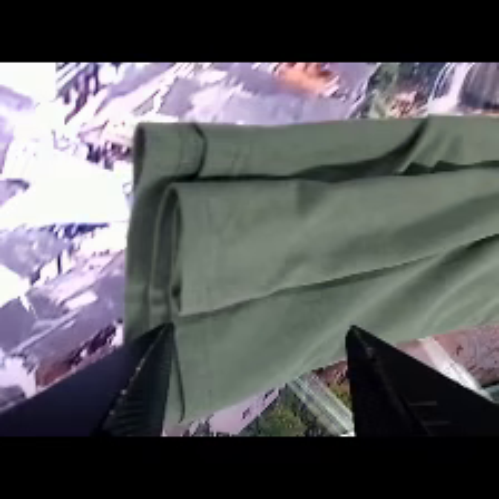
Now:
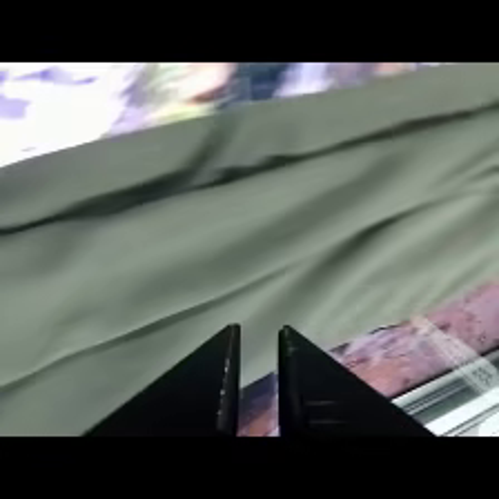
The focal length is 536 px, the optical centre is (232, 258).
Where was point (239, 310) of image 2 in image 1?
[381, 286]
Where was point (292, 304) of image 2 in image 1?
[417, 290]
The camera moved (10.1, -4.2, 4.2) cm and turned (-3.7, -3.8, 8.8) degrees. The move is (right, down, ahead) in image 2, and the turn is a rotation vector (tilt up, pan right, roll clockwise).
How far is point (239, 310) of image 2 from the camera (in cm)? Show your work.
Match in image 1: (381, 286)
Lens distortion: small
Corrected for the turn = (381, 286) rotated by (3.7, 3.8, -8.8) degrees = (420, 225)
Shift in x = 420 − 239 = 181 px
Pixels from centre = 420 − 232 = 188 px
Depth = (focal length × move right − pixels from centre × move ahead) / shift = (536 × 10.1 − 188 × 4.2) / 181 = (5413.6 − 789.6) / 181 = 4624 / 181 = 25.5 cm
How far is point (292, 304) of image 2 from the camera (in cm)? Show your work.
Match in image 1: (417, 290)
Lens distortion: small
Corrected for the turn = (417, 290) rotated by (3.7, 3.8, -8.8) degrees = (458, 224)
Shift in x = 458 − 292 = 166 px
Pixels from centre = 458 − 232 = 226 px
Depth = (focal length × move right − pixels from centre × move ahead) / shift = (536 × 10.1 − 226 × 4.2) / 166 = (5413.6 − 949.2) / 166 = 4464.4 / 166 = 26.9 cm
